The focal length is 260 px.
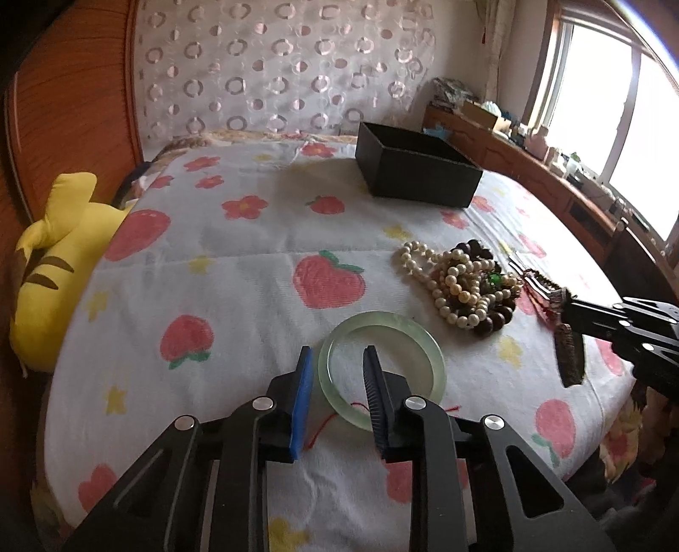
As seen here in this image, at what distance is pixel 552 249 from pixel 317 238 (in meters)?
0.33

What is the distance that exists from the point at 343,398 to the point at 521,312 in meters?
0.17

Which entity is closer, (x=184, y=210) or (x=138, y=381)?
(x=138, y=381)

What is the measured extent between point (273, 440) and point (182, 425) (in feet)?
0.10

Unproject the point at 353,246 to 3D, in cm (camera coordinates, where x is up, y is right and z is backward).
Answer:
(3.3, 1.1, -20.3)

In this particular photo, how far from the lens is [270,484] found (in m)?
0.09

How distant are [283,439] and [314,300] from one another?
10.2 centimetres

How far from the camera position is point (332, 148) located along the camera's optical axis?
14.03 inches

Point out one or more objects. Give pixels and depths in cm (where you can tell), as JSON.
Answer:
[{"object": "sideboard", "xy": [531, 178], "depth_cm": 109.6}, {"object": "yellow plush toy", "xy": [55, 272]}, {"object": "pale green jade bangle", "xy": [424, 340]}]

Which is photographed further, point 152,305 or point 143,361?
point 152,305

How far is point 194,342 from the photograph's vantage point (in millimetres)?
130

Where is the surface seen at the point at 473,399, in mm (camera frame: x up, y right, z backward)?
(-65, 78, -128)

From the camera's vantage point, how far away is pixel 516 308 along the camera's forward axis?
0.18m

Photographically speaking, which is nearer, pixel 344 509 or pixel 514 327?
pixel 344 509

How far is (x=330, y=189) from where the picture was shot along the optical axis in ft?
0.87

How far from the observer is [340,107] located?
1.70 meters

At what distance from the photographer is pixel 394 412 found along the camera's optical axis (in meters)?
0.07

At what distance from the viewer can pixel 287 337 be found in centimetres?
14.2
